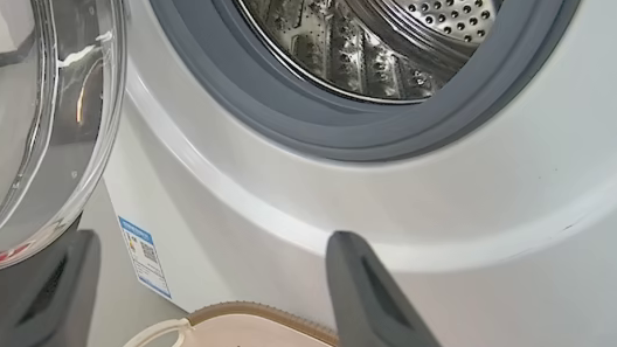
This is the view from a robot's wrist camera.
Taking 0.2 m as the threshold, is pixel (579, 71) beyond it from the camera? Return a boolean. true
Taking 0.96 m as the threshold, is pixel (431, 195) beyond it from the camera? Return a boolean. false
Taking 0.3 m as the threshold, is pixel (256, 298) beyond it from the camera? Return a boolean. true
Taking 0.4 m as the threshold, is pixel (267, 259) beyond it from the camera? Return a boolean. true
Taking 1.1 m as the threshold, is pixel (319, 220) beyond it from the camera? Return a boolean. false
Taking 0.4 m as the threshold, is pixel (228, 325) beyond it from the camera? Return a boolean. true
